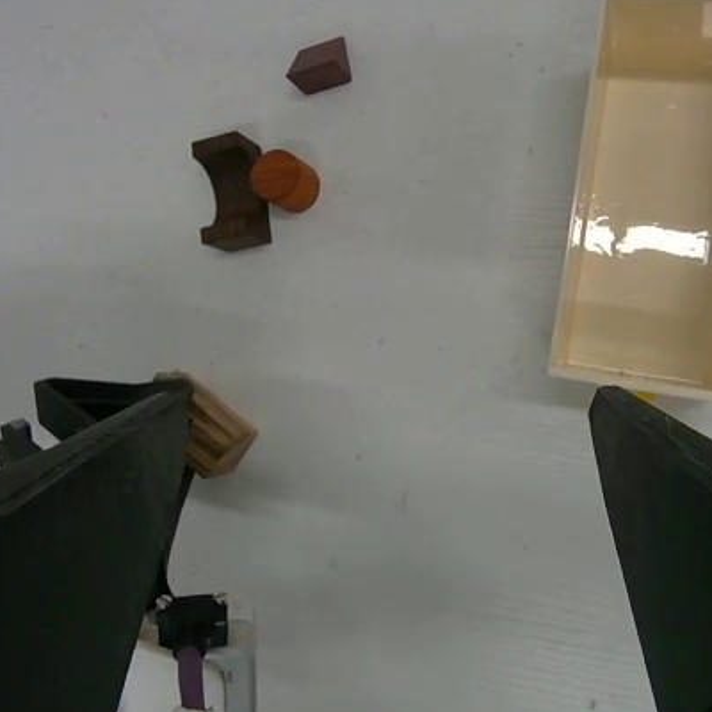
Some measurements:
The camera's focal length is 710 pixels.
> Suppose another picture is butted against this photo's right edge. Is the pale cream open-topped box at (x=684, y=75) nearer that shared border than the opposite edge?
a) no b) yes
b
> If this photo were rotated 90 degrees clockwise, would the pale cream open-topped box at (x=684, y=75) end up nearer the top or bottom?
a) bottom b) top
a
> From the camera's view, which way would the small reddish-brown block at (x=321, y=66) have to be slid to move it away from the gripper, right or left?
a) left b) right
a
